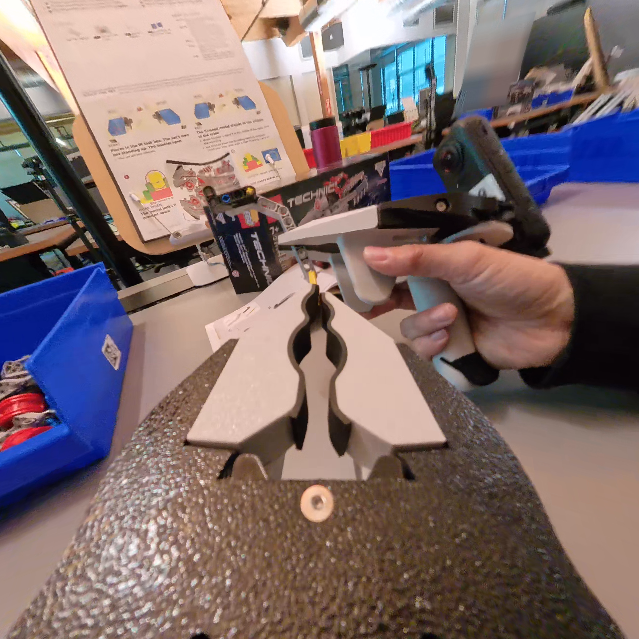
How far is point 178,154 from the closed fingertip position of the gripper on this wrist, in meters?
0.450

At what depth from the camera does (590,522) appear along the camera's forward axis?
132mm

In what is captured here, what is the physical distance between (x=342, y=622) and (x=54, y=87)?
6.597 meters

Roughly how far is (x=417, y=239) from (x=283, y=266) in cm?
26.1

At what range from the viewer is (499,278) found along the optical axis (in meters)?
0.152

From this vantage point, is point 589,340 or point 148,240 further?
point 148,240

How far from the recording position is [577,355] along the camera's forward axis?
15.4 cm

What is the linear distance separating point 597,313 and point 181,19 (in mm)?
710

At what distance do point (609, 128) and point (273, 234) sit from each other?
25.32 inches

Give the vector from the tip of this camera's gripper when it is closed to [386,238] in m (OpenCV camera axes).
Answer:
(0.043, -0.037, 0.019)

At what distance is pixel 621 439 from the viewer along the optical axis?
0.518 feet

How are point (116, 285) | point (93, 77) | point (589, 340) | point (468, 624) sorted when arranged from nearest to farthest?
1. point (468, 624)
2. point (589, 340)
3. point (93, 77)
4. point (116, 285)

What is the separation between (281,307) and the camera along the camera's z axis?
0.116 meters

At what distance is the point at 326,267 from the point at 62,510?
0.330m

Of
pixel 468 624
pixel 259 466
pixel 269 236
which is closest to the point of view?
pixel 468 624

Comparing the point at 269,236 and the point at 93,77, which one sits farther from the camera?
the point at 93,77

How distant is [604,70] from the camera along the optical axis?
29.76 inches

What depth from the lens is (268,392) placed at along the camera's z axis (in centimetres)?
7.7

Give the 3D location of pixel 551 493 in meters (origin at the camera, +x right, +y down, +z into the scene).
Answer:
(0.125, 0.094, 0.144)

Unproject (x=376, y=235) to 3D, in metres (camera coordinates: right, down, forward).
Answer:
(0.036, -0.053, 0.169)

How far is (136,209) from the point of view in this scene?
42.2 centimetres

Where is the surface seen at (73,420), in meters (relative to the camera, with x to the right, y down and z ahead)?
(-0.179, 0.073, 0.195)

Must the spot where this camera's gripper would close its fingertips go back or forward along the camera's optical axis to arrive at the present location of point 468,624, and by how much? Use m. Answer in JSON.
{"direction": "back", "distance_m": 0.115}

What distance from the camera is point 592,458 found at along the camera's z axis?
0.504 ft

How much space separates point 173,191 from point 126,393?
31.2 centimetres

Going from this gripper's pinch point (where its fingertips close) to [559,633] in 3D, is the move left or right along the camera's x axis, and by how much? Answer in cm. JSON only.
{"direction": "right", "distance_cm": 3.3}

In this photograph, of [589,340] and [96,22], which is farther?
[96,22]
